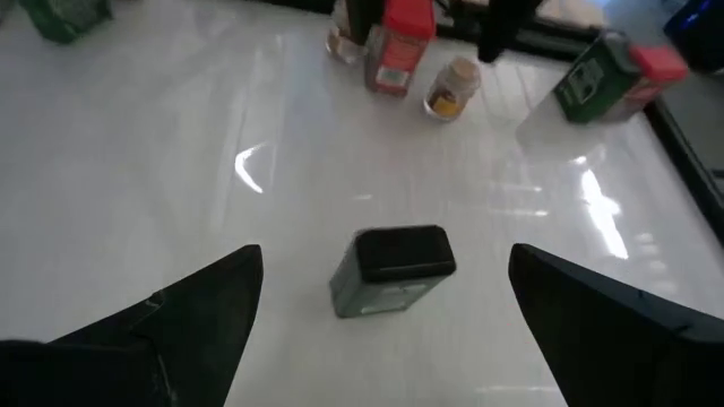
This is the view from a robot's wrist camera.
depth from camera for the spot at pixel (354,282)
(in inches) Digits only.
8.1
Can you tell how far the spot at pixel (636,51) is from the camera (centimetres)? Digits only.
40.1
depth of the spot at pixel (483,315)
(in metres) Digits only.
0.285
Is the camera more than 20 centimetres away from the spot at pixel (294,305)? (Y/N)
Y
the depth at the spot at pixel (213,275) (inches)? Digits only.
3.3
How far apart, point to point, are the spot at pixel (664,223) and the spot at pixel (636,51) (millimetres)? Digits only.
190
